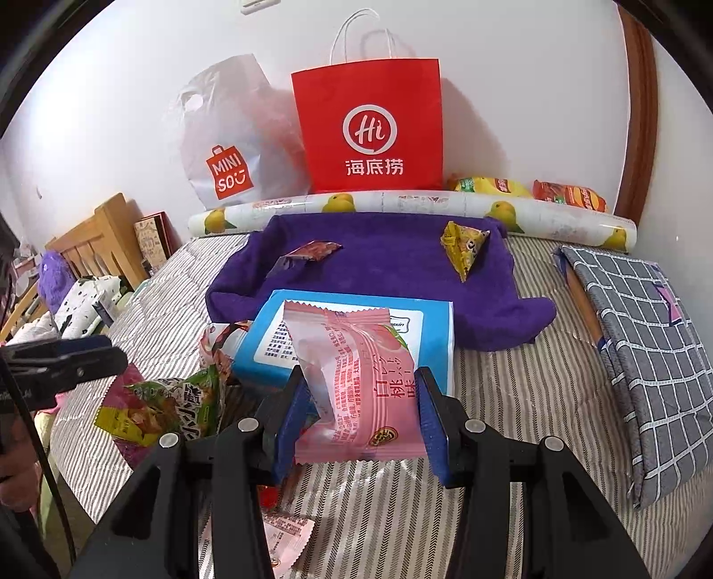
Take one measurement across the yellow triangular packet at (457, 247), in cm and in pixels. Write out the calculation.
Physical size ≈ 4.8 cm
Endpoints: (440, 239), (476, 257)
Size in the image = √((476 − 440)² + (257 − 239)²) = 40 px
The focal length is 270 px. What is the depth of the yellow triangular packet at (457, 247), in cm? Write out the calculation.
Distance = focal length × physical size / size in the image = 270 × 4.8 / 40 = 32.4 cm
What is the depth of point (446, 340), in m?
0.179
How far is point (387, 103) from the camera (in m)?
0.325
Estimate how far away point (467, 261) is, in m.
0.303
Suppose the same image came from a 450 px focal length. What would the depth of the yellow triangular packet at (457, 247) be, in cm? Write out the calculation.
Distance = focal length × physical size / size in the image = 450 × 4.8 / 40 = 54.0 cm
